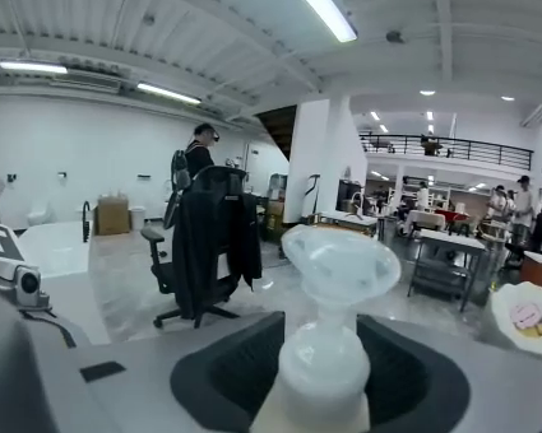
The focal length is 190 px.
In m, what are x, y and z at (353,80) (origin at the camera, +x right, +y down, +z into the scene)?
(1.150, -2.103, 2.394)

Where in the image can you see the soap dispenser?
[313,399]

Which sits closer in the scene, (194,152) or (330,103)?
(194,152)

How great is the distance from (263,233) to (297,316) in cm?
249.5

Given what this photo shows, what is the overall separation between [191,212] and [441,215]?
3622 mm

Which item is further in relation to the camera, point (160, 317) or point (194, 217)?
point (160, 317)

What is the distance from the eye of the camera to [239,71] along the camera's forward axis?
2.978 meters

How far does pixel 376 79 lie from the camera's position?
2148 millimetres

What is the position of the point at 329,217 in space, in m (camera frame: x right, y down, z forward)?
(0.760, 0.007, 2.423)

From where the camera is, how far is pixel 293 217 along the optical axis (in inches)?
147.26

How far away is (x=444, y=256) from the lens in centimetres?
214.8

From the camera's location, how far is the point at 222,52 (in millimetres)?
2442

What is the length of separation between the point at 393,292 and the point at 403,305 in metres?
0.286

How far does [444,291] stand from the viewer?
1.608 meters

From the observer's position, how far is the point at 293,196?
145.17 inches

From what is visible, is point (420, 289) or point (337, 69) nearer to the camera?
point (420, 289)

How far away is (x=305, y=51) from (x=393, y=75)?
4.130 ft

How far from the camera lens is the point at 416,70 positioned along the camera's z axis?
1.734 meters
